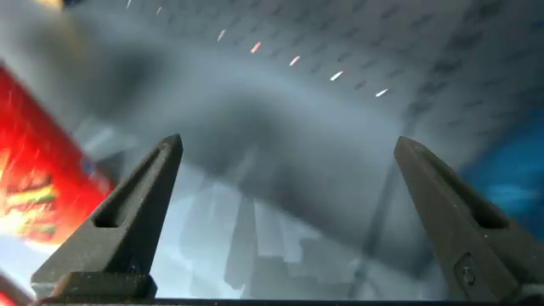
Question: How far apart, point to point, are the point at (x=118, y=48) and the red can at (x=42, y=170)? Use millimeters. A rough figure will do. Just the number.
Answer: 257

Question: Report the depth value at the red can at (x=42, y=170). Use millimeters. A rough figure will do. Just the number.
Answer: 156

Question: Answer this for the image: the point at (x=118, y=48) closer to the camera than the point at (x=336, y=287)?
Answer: no

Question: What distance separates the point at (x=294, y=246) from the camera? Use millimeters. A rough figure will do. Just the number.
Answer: 218

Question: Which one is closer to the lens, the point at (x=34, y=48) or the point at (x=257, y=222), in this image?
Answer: point at (x=257, y=222)

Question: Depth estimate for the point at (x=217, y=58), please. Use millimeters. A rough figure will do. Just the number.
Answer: 335

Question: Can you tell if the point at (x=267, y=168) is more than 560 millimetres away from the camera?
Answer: no

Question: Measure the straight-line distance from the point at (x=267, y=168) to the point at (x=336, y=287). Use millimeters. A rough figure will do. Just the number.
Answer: 111

